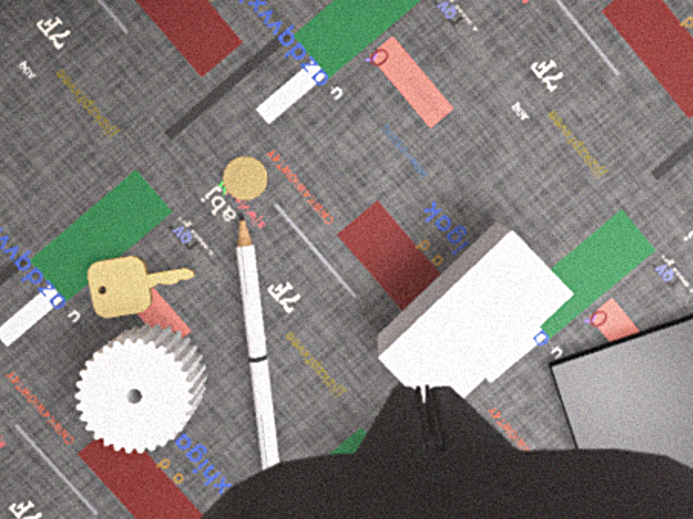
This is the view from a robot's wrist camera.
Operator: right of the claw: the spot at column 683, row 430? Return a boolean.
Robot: True
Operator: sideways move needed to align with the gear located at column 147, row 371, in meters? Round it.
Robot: left by 0.11
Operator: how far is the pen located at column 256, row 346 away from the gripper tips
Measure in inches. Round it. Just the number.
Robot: 6
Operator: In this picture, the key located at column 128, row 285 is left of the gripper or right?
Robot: left
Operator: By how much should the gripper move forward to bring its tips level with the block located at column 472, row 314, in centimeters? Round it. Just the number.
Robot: 12
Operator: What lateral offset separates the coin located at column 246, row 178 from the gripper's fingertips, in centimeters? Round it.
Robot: left by 7
